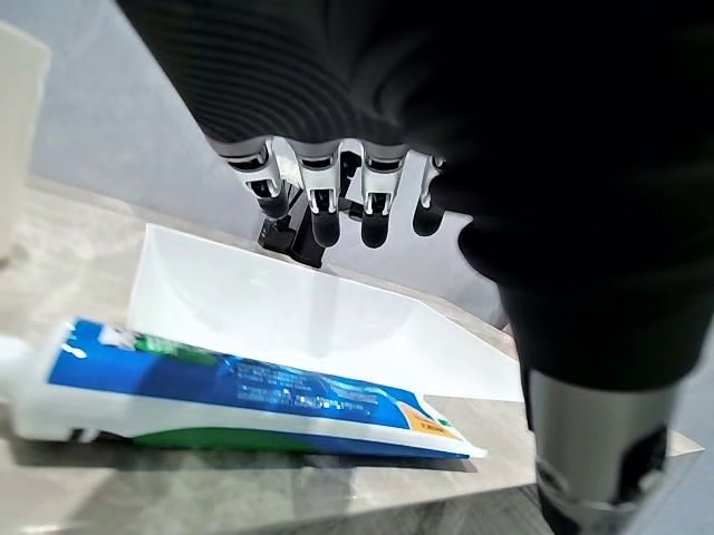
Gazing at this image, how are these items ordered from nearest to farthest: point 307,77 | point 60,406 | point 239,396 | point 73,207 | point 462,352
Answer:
1. point 307,77
2. point 60,406
3. point 239,396
4. point 73,207
5. point 462,352

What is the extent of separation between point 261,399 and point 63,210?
13.30 inches

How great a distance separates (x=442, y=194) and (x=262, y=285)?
43.9 centimetres

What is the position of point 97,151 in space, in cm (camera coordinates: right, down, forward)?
(-33.6, -17.3, 44.4)

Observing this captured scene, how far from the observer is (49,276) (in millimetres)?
215

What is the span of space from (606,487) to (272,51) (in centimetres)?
11.7

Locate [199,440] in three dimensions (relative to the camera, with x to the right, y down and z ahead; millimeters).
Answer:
(-66, 61, 140)

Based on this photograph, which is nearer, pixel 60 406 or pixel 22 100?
pixel 60 406

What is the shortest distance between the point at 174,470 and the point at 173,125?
0.482 meters

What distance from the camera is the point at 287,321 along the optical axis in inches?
19.85

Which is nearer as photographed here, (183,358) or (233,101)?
(233,101)

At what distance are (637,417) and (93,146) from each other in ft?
1.891

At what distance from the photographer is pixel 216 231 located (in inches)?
21.24

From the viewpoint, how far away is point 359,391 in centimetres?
19.3

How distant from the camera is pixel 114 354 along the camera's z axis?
0.135 metres

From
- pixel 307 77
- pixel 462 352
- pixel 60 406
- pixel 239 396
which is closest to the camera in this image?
pixel 307 77

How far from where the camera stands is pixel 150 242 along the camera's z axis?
0.368m

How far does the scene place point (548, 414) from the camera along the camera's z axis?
0.270 feet

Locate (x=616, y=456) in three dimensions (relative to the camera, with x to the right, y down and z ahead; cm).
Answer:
(5.7, 3.8, 7.9)

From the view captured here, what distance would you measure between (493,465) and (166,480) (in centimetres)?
19.8

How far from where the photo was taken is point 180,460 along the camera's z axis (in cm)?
13.6

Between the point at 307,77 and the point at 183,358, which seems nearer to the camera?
the point at 307,77

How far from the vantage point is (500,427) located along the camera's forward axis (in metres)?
0.301
